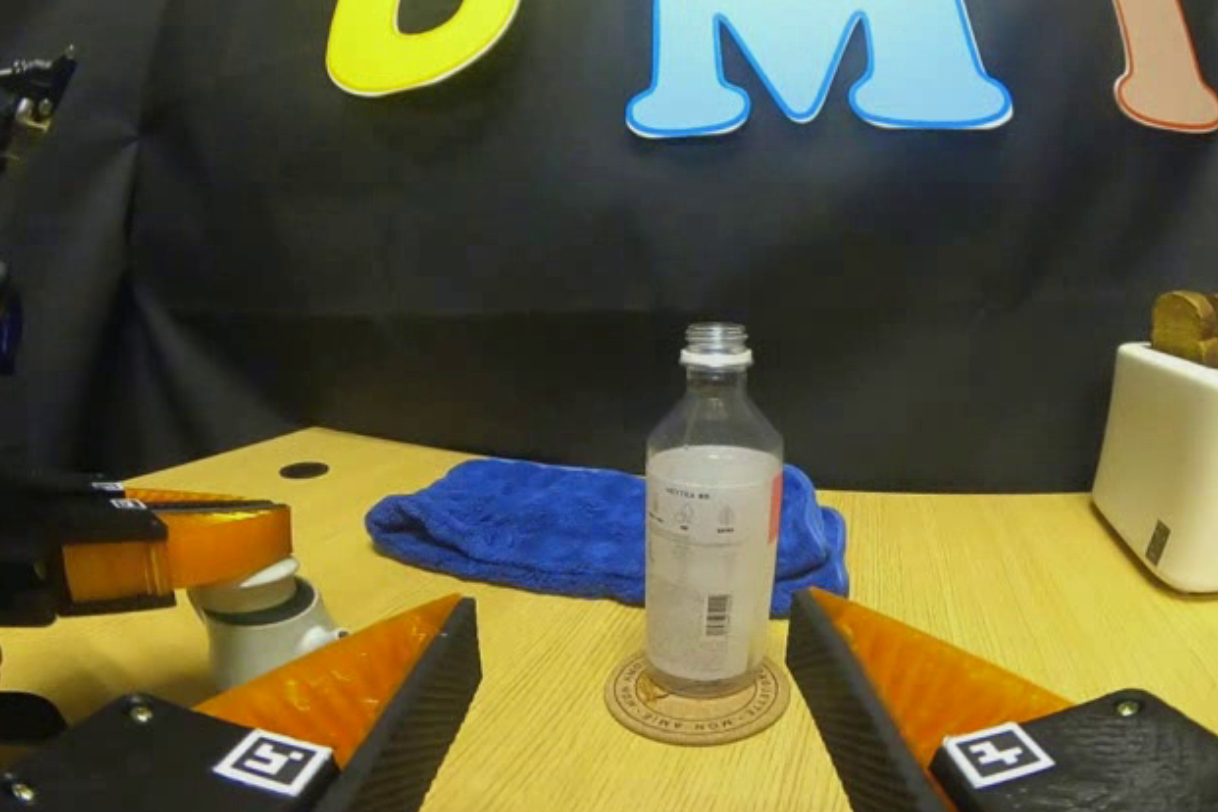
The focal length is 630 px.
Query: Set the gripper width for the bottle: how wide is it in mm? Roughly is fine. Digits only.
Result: 56
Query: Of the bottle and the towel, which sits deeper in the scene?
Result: towel
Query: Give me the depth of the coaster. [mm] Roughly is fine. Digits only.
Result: 249
